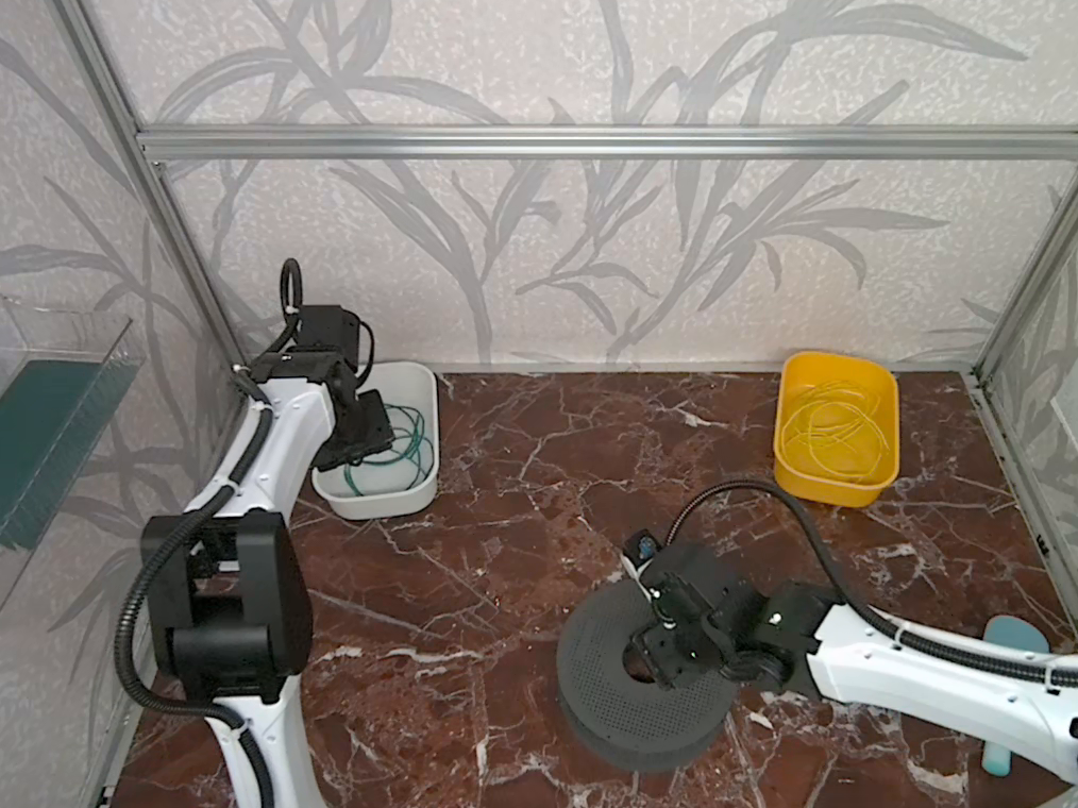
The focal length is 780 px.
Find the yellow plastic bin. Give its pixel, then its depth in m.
(836, 435), 1.134 m
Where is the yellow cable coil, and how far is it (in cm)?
(841, 428), 113.5 cm
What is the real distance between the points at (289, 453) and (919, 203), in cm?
88.6
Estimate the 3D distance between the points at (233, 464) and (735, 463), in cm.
72.5
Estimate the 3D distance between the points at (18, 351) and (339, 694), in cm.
49.6
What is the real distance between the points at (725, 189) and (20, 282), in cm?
82.4
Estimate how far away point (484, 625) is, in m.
0.959
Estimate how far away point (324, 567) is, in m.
1.014
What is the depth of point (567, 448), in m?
1.146
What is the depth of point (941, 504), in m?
1.082
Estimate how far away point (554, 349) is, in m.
1.255
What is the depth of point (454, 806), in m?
0.827
